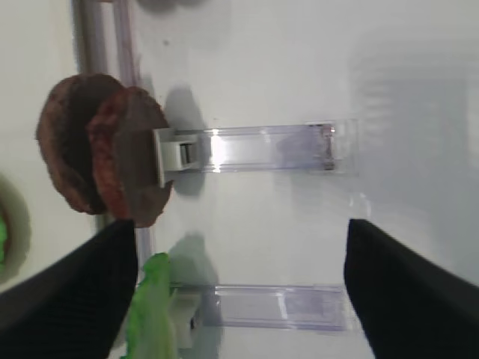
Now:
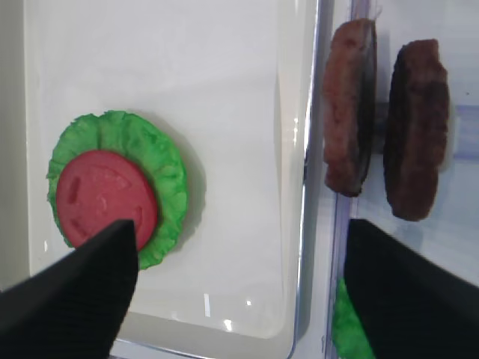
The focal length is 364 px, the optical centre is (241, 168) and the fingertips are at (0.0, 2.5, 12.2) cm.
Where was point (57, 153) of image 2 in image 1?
out of view
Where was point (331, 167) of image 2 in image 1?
[62, 194]
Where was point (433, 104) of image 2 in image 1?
[98, 142]
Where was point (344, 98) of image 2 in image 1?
[46, 141]
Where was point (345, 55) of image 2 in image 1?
[47, 109]
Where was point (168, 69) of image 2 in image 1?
out of view
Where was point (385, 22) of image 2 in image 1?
[147, 66]
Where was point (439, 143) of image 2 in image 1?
[108, 169]
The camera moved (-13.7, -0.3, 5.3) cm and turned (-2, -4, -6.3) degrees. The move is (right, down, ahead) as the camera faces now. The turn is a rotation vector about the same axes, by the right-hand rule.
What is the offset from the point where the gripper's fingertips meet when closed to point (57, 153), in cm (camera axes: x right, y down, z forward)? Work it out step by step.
Same point in image 1: out of view, so can't triangulate
Depth by eye ~ 28.5 cm
Right of the camera = (x - centre x) * depth / focal length = (57 - 241) * 28.5 / 364 = -14.4 cm
Down from the camera = (y - centre y) * depth / focal length = (153 - 168) * 28.5 / 364 = -1.2 cm
Offset = (right, down, depth) - fingertips = (-14.4, -1.2, 28.5) - (0.0, 2.5, 12.2) = (-14.4, -3.7, 16.3) cm
Between the fingers? no
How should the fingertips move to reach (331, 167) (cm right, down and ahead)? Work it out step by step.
Same point in image 1: (62, 194)
Lens distortion: small
Corrected for the turn = (62, 194) rotated by (2, 4, 6.3) degrees = (92, 163)
Shift in x = 92 - 331 = -239 px
Pixels from centre = 92 - 241 = -149 px
Depth = (focal length * move right - pixels from centre * move ahead) / shift = (364 * (-13.7) - (-149) * 5.3) / (-239) = (-4986.8 - (-789.7)) / (-239) = -4197.1 / (-239) = 17.6 cm
Right of the camera = (x - centre x) * depth / focal length = (331 - 241) * 17.6 / 364 = 4.4 cm
Down from the camera = (y - centre y) * depth / focal length = (167 - 168) * 17.6 / 364 = 0.0 cm
Offset = (right, down, depth) - fingertips = (4.4, 0.0, 17.6) - (0.0, 2.5, 12.2) = (4.4, -2.5, 5.4) cm
Between the fingers? no
